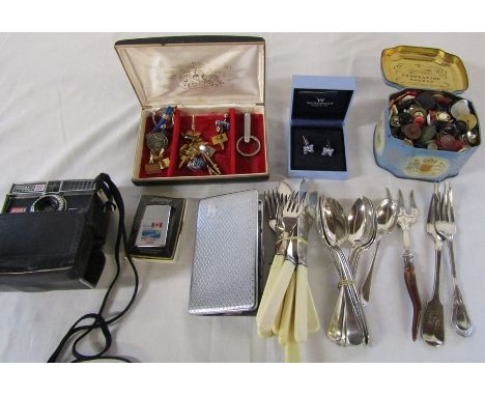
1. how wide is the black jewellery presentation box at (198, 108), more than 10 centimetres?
yes
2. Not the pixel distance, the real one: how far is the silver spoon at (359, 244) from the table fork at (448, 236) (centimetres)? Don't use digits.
ten centimetres
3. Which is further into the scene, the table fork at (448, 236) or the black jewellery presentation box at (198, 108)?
the black jewellery presentation box
